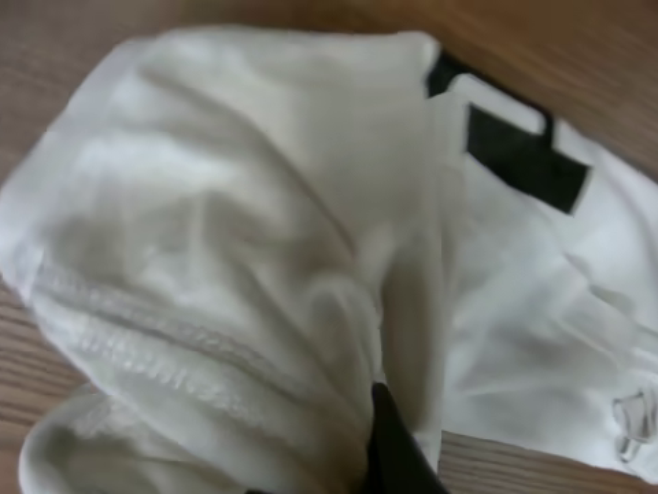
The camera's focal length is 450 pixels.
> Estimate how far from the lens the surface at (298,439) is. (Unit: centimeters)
approximately 7.1 cm
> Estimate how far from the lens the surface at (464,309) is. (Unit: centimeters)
approximately 21.2 cm
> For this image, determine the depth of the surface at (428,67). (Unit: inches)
approximately 6.6 in
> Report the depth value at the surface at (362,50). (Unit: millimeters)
approximately 161 mm
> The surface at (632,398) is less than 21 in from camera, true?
yep
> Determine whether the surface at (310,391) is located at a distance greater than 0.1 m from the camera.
nope
